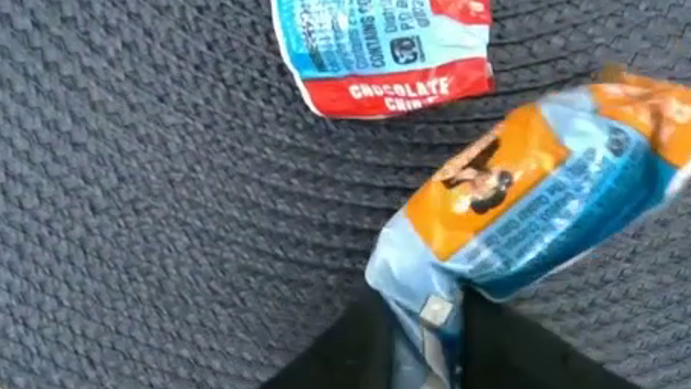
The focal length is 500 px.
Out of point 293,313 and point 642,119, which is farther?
point 293,313

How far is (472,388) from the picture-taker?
0.290 feet

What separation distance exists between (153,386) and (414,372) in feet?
0.203

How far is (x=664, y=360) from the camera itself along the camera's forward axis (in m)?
0.107

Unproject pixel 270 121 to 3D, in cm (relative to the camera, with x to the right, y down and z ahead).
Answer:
(-1.5, -1.5, 10.3)

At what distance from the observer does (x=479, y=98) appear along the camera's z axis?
0.337 ft

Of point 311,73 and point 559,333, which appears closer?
point 311,73

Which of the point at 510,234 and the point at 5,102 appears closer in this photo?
the point at 510,234

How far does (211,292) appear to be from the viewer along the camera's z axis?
0.352 feet

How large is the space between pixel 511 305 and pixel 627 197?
41mm

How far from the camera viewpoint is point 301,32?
0.275 feet

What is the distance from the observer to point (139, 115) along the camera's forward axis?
4.05 inches

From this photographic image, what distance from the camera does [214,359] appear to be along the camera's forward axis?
10.9 cm

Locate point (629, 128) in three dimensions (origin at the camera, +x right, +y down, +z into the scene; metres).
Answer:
(0.045, -0.010, 0.077)

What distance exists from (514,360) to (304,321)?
0.051m

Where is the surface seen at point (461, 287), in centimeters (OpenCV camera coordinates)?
(2.1, 1.7, 8.8)

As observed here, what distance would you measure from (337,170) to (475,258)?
0.035 metres

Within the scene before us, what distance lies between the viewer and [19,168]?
0.343 ft

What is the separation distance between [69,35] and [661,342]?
14.2cm

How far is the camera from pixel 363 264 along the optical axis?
108 mm

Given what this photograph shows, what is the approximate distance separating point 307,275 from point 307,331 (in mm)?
13
